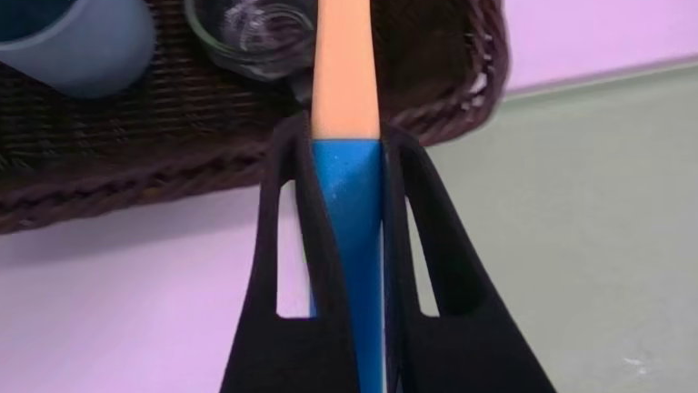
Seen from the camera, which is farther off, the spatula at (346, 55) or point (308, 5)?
The farther one is point (308, 5).
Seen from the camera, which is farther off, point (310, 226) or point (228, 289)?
The farther one is point (228, 289).
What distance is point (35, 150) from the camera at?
32.4 cm from the camera.
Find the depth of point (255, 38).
That's 32.1 cm.
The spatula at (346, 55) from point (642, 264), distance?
Close to 26.1 cm.
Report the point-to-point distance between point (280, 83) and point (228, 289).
Looks like 11.8 cm.
